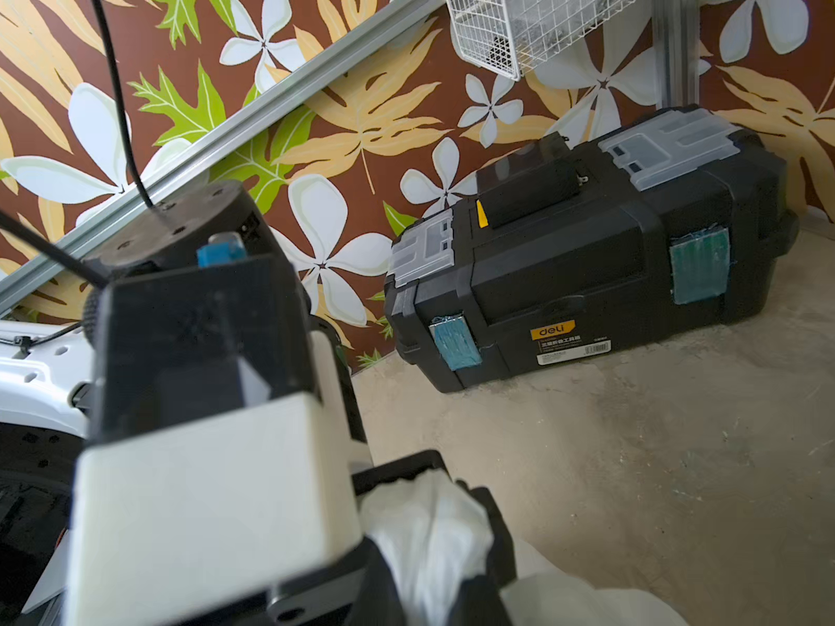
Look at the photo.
Measure the width of the black toolbox from the image.
1. 5 in
2. 16 in
3. 9 in
4. 3 in
=> 3
What's the distance from my viewpoint to the basket?
1. 13 in
2. 9 in
=> 1
